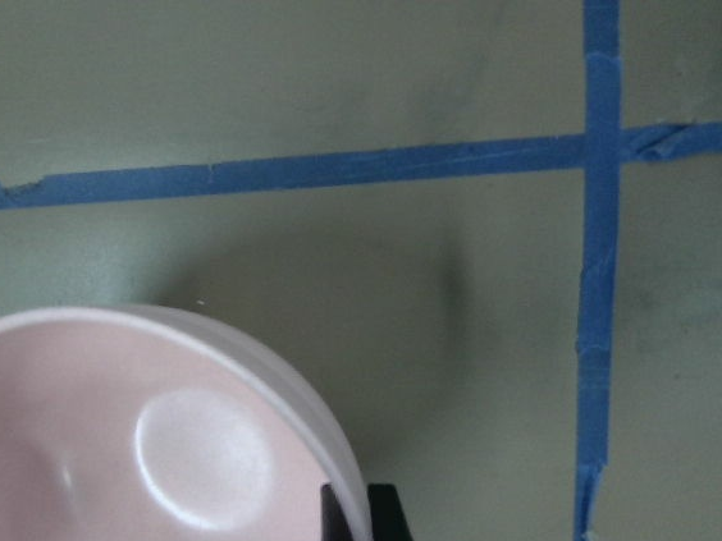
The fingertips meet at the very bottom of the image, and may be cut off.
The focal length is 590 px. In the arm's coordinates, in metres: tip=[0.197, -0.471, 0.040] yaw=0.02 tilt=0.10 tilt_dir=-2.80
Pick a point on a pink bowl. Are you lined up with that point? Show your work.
Pink bowl: pixel (100, 457)
Where the gripper would land: (362, 463)
Offset right in the image ≈ -0.085 m
Offset up in the image ≈ 0.006 m
Image right, in the arm's axes = (cos(yaw), sin(yaw)) = (cos(0.02), sin(0.02)) = (1.000, 0.020)
Image up, in the arm's axes = (-sin(yaw), cos(yaw)) = (-0.020, 1.000)
Move = offset right · image right + offset up · image up = -0.085 · (1.000, 0.020) + 0.006 · (-0.020, 1.000) = (-0.085, 0.004) m
Goal = tip + move = (0.197, -0.471) + (-0.085, 0.004) = (0.112, -0.467) m
Length of the move = √((-0.085)² + 0.004²) = 0.085 m
Lined up (within 0.02 m)? 0.085 ≥ 0.02, so no
